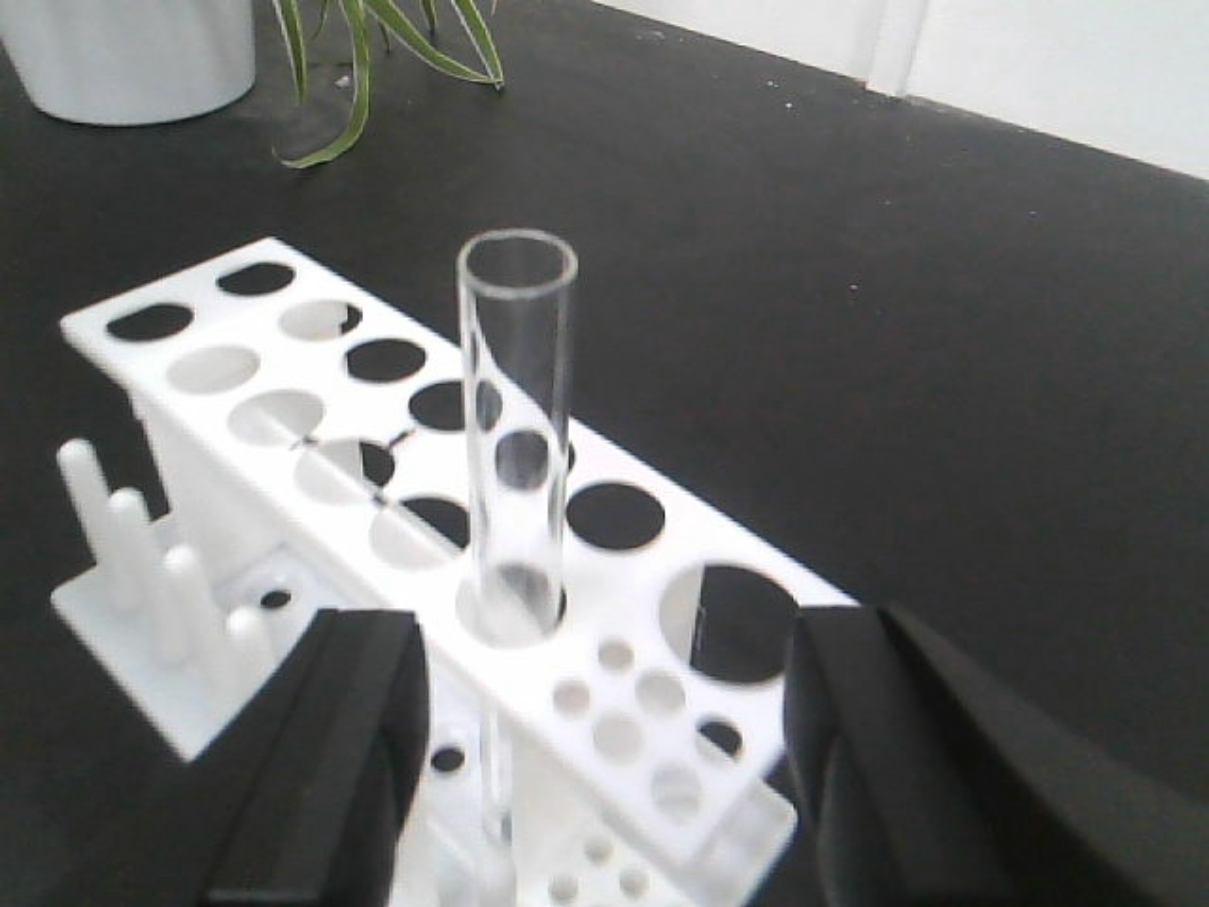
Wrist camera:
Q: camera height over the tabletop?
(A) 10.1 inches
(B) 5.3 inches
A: (A)
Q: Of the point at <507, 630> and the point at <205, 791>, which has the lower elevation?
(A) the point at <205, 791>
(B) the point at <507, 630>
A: (B)
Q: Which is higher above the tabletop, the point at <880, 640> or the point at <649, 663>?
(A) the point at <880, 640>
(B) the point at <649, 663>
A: (A)
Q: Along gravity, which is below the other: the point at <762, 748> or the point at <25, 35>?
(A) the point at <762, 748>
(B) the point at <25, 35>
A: (B)
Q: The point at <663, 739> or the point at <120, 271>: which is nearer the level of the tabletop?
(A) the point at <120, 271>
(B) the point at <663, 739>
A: (A)
